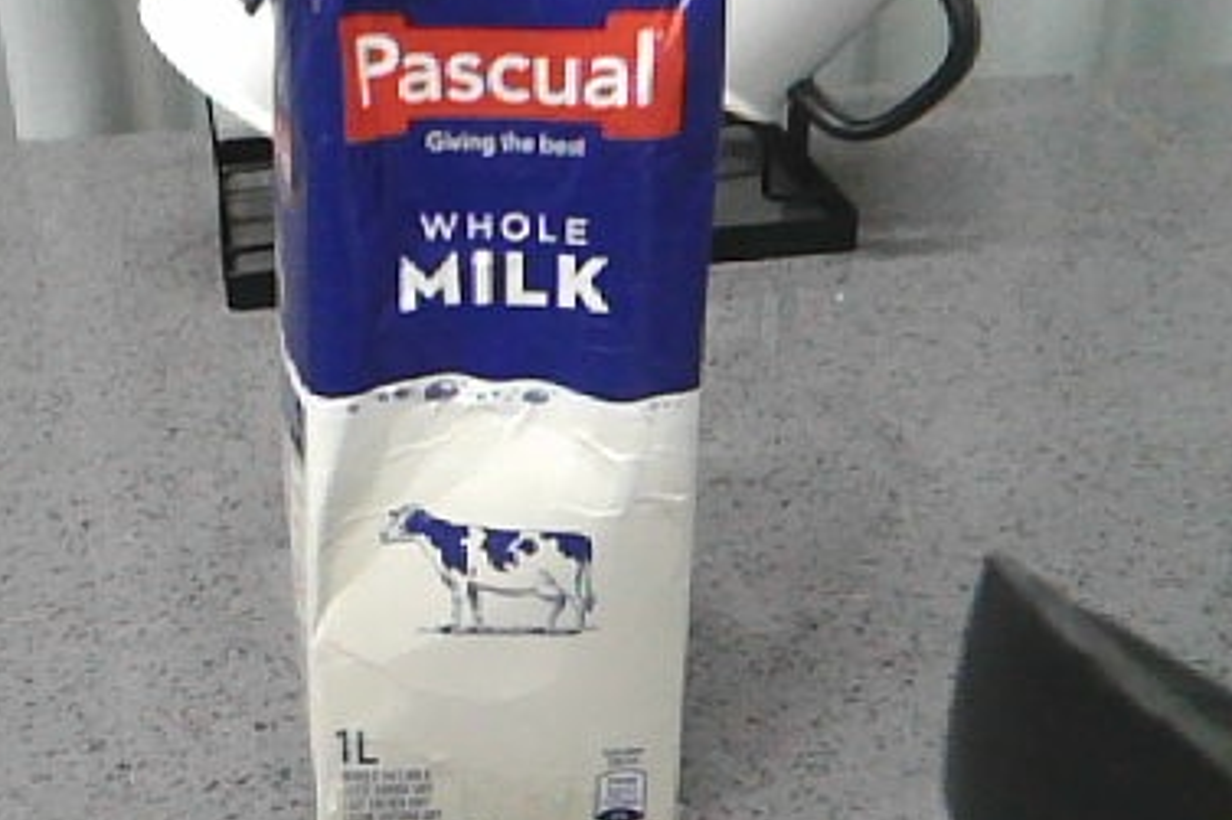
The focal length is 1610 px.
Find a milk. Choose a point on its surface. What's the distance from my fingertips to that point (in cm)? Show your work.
Where the fingertips would meet: pixel (394, 810), depth ≈ 11.6 cm
Milk: pixel (498, 76), depth ≈ 25.4 cm
Ahead = object depth − fingertip depth = 25.4 − 11.6 = 13.8 cm
Right of the fingertips ≈ 1.6 cm
Down from the fingertips ≈ -7.7 cm
Distance = √(ahead² + right² + down²) = √(13.8² + 1.6² + (-7.7)²) = 15.9 cm
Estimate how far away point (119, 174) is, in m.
0.671
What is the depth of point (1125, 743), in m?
0.091
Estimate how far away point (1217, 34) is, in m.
0.742
